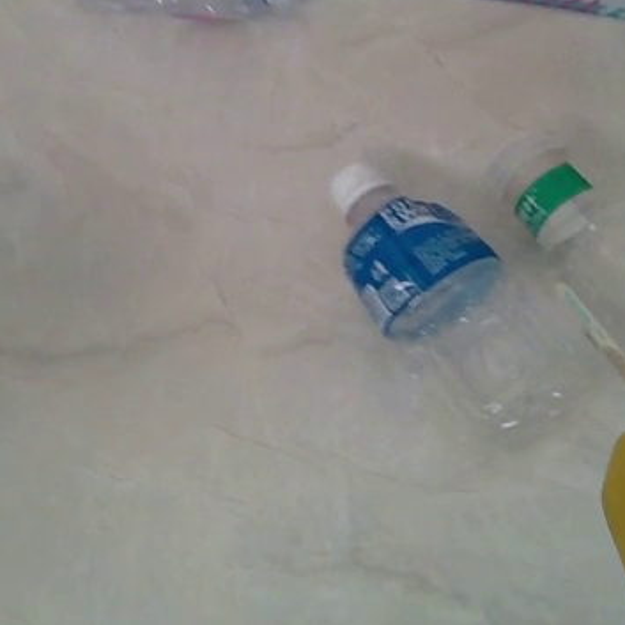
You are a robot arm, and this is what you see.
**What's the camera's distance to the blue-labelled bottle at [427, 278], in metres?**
0.314

